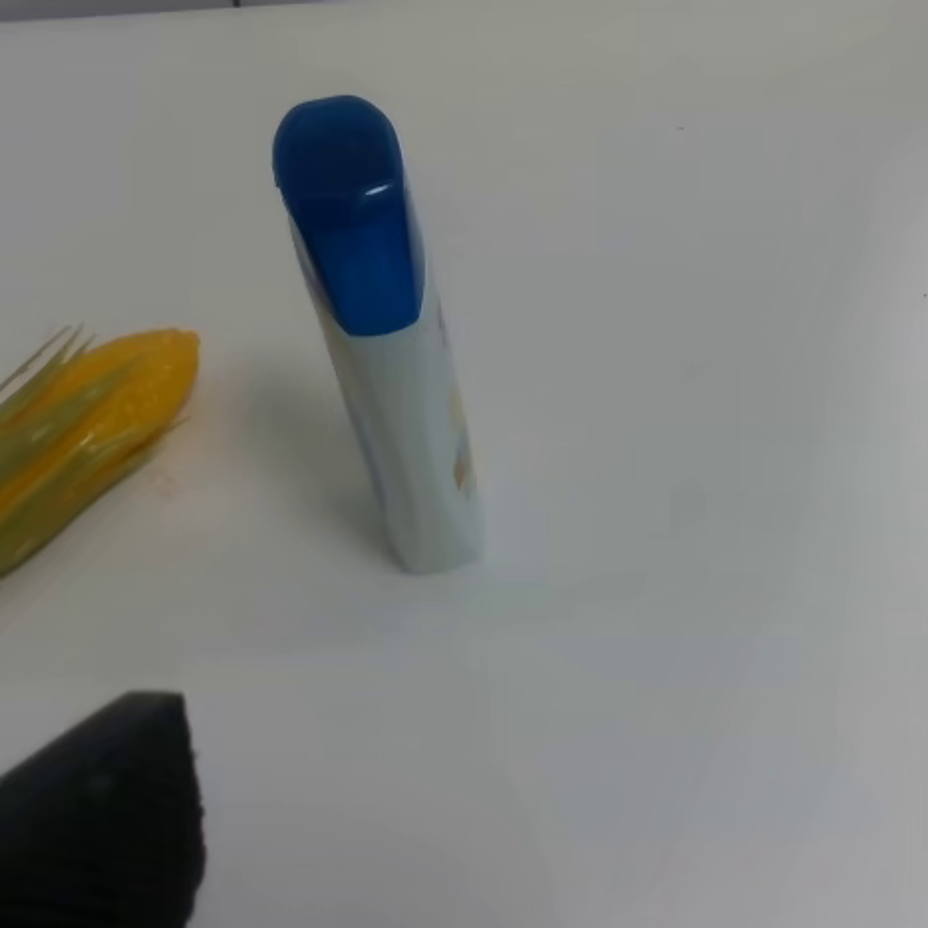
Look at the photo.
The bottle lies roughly 22.6 cm from the fingertips.
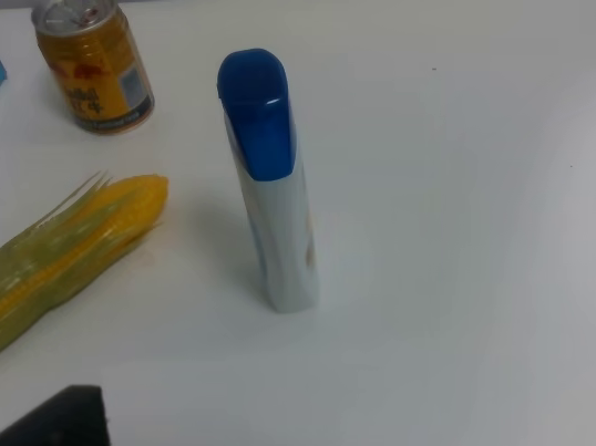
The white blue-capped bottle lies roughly 22.4 cm from the fingertips.
